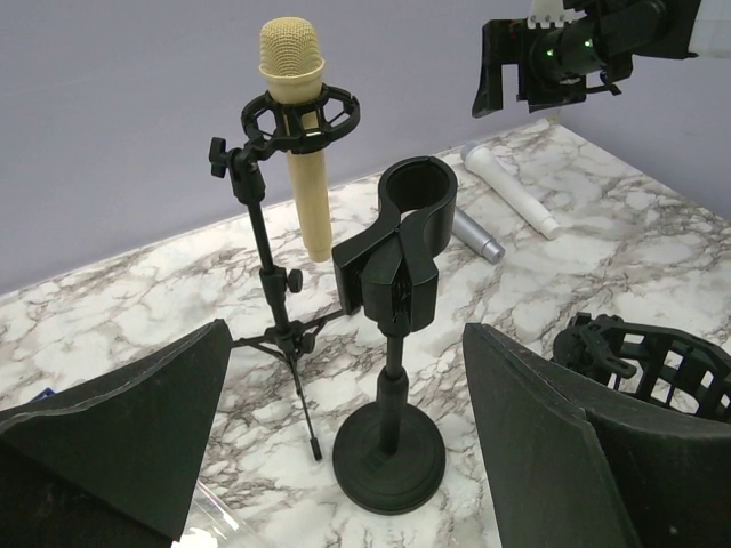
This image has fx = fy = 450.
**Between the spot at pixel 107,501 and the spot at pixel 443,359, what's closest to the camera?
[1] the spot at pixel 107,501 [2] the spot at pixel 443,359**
[1] the spot at pixel 107,501

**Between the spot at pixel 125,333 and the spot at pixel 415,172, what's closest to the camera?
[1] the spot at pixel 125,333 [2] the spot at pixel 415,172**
[2] the spot at pixel 415,172

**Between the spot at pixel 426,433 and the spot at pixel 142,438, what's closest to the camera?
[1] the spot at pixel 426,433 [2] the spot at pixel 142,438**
[2] the spot at pixel 142,438

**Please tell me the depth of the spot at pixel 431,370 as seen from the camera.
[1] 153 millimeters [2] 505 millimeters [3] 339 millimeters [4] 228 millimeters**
[2] 505 millimeters

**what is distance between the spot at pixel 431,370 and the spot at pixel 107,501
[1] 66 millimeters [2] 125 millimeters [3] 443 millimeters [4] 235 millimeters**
[3] 443 millimeters

